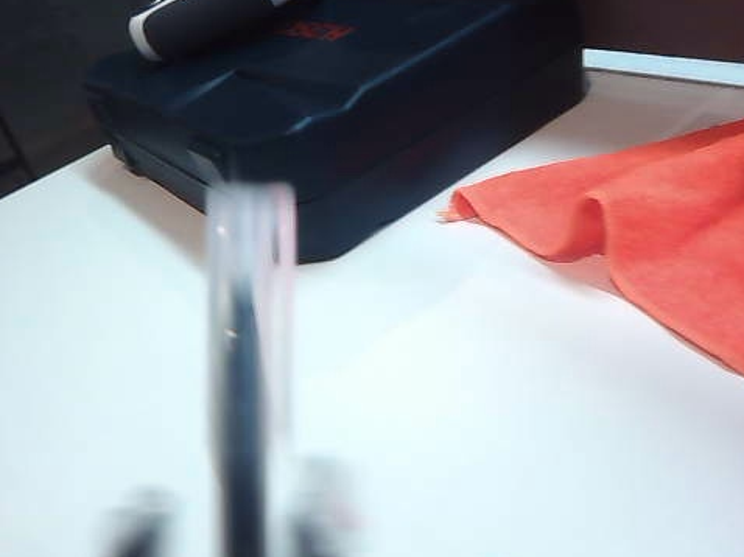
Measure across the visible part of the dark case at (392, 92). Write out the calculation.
True span ≈ 34.4 cm
Opposite edges: (156, 182), (578, 22)
Apparent span = √((578 − 156)² + (182 − 22)²) = 451 px
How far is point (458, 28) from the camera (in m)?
0.442
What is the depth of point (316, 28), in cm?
54.1
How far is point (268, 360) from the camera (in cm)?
37.6
